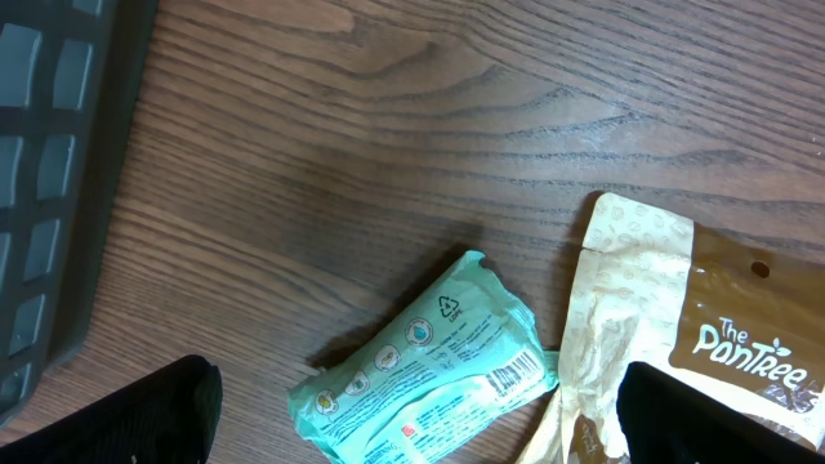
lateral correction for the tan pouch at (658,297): 10.2 centimeters right
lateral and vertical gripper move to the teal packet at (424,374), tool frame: 0.6 centimeters right; 7.3 centimeters down
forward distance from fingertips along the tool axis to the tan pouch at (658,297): 7.4 centimeters
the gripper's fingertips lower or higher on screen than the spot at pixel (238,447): higher
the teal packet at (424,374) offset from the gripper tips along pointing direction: 7.6 centimeters
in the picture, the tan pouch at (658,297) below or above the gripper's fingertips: above
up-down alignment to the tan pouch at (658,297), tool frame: 2.8 centimeters down
